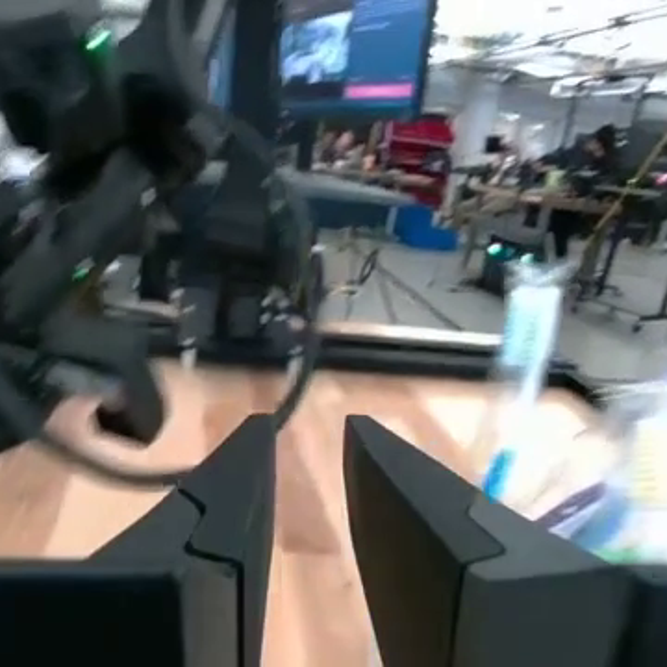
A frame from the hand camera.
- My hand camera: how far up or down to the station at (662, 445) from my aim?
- 1.6 inches down.
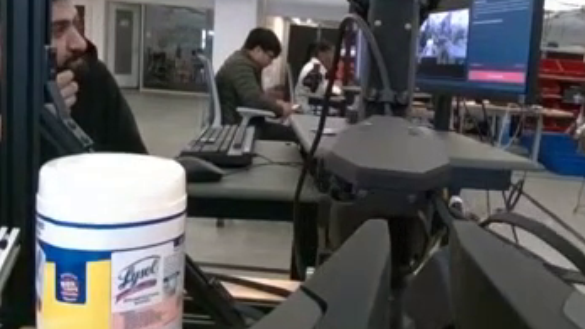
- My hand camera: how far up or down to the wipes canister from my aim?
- 5.8 inches down.
